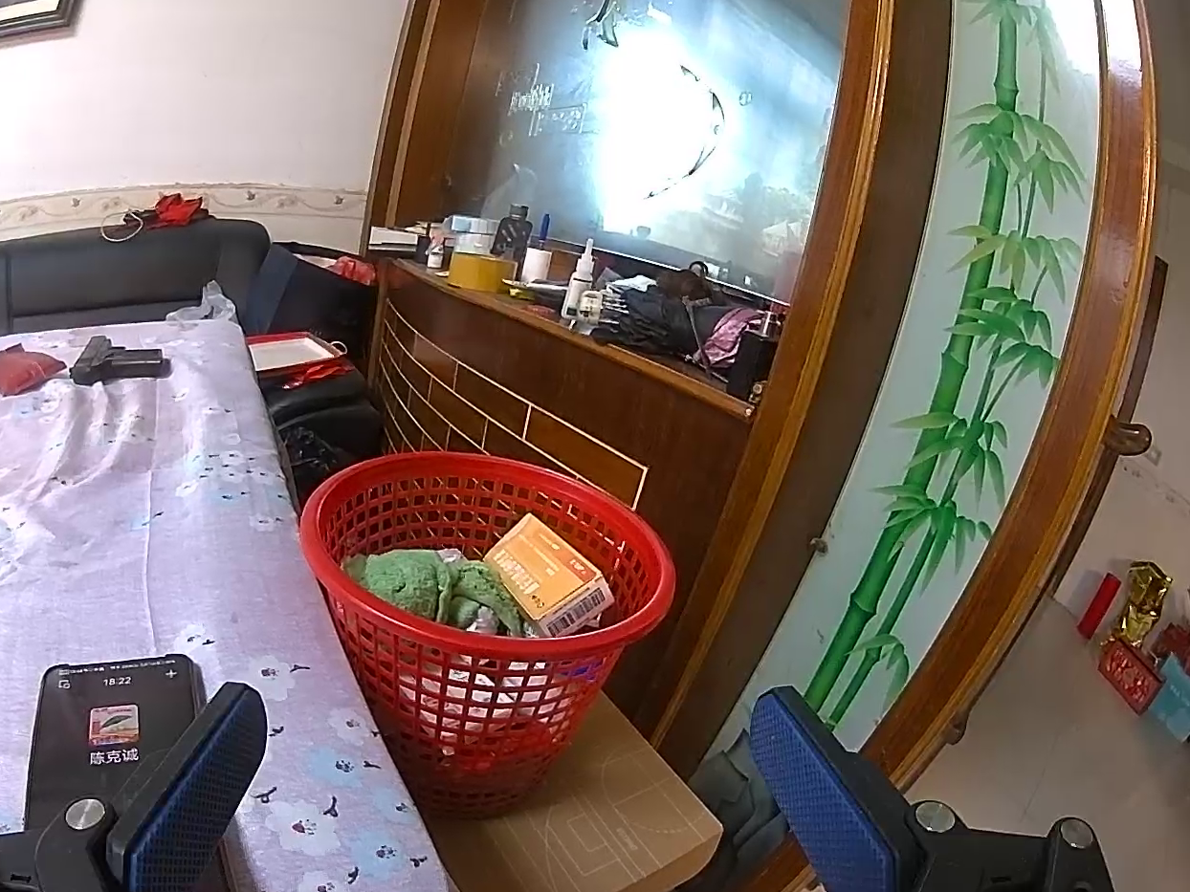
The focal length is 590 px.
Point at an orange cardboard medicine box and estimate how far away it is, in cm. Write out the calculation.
Location: (559, 590)
Opposite edges: (517, 603), (578, 552)
Span in pixels = √((578 - 517)² + (603 - 552)²) = 80 px
Physical span ≈ 4.7 cm
Distance = focal length × physical span / span in pixels = 590 × 4.7 / 80 = 34.7 cm
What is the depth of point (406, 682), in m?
0.270
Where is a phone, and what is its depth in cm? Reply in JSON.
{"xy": [107, 724], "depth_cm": 18.5}
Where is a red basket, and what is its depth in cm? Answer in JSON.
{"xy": [473, 715], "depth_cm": 27.8}
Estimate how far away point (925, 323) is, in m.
0.450
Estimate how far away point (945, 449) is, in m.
0.453
